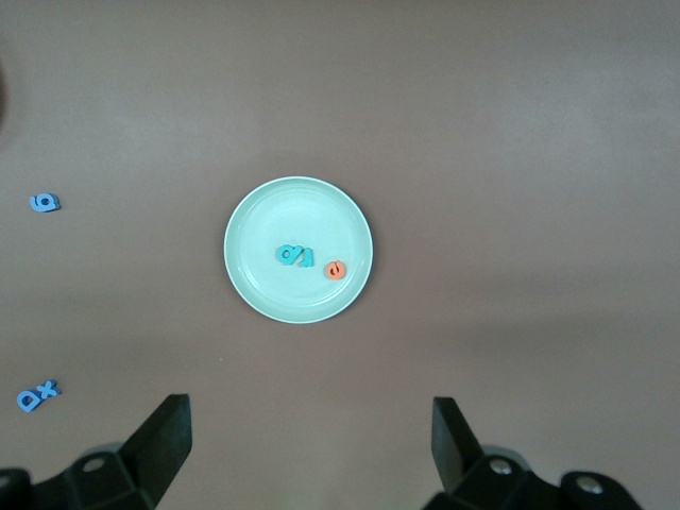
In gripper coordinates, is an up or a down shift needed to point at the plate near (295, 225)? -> Up
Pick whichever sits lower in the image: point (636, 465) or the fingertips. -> Point (636, 465)
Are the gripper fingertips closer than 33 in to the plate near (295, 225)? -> Yes
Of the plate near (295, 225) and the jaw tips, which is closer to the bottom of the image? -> The jaw tips
